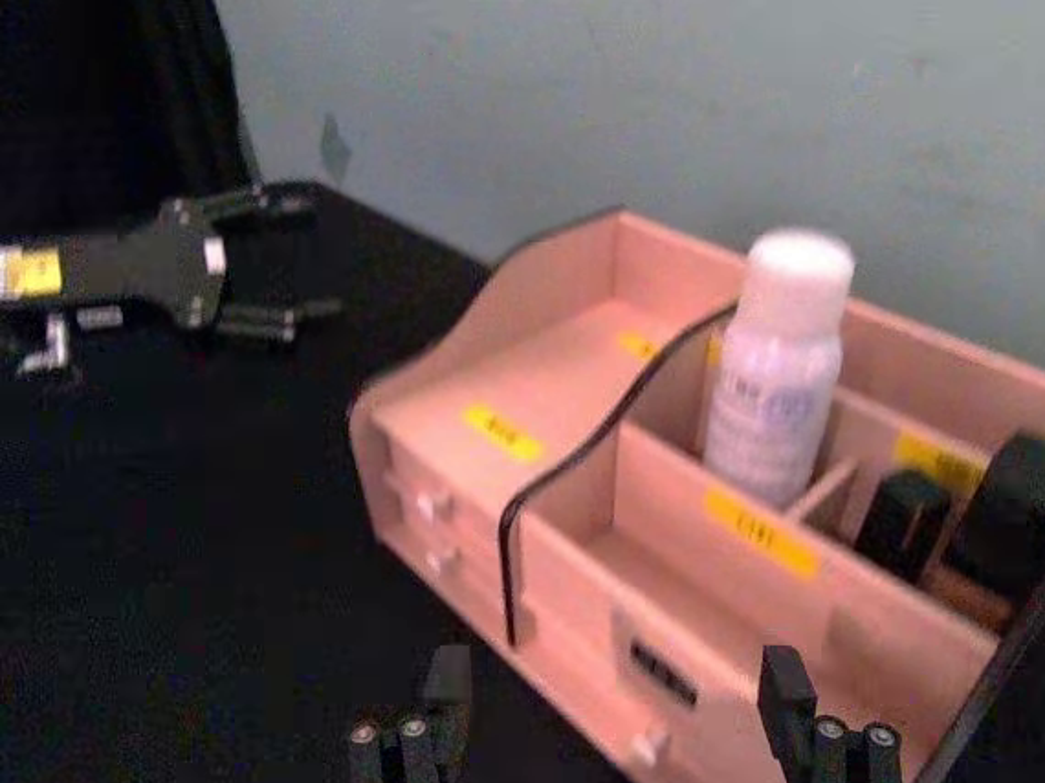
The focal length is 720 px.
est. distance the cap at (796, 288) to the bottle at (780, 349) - 2.2 centimetres
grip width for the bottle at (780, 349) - 4.0 centimetres
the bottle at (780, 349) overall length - 9.9 centimetres
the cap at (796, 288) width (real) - 3.3 centimetres
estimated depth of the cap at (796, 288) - 23.3 centimetres
